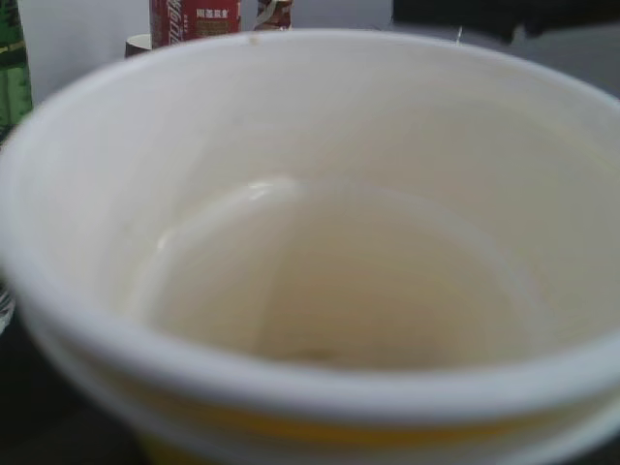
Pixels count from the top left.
Work out how far point [44, 385] is from the camera's viewpoint. Measure in metres. Roughly is fine. Format: JSON
Answer: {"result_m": 0.21}
From the camera's point of view, is point [53, 401] more than 0.09 m away? Format: JSON
Answer: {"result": true}
Let me check the distance from point [53, 401] to point [44, 385]. Measure in metres. Roughly is fine. Format: JSON
Answer: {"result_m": 0.01}
